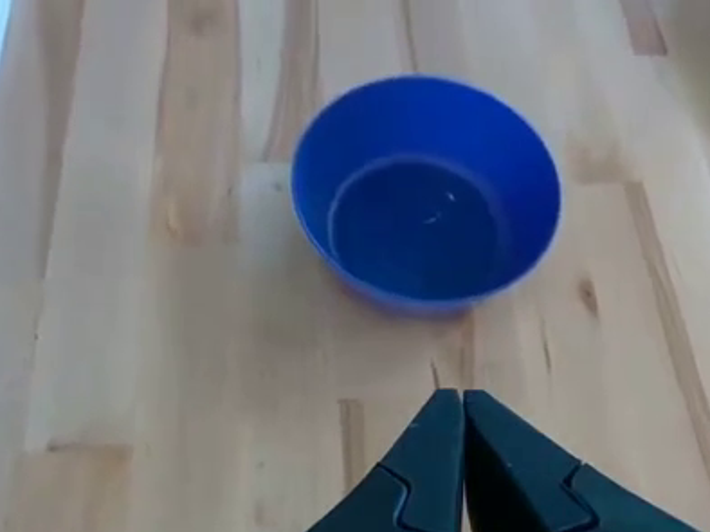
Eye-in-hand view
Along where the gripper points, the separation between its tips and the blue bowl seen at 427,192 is 8.4 in.
